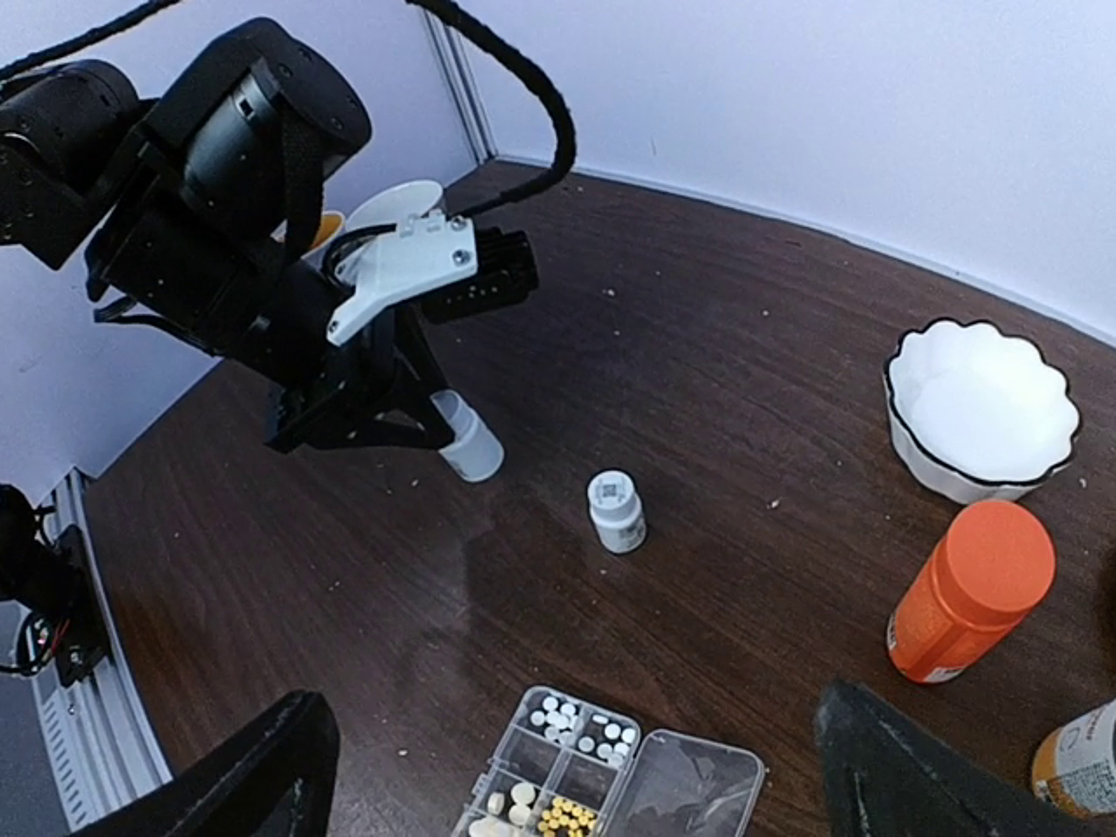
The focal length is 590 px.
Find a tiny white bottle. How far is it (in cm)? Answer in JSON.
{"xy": [614, 501], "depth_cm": 31.8}
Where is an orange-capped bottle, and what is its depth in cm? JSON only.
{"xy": [986, 576], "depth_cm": 18.4}
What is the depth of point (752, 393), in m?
0.41
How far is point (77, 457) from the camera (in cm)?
56.1
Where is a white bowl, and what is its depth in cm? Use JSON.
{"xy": [986, 419], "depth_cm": 33.2}
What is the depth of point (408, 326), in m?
0.30
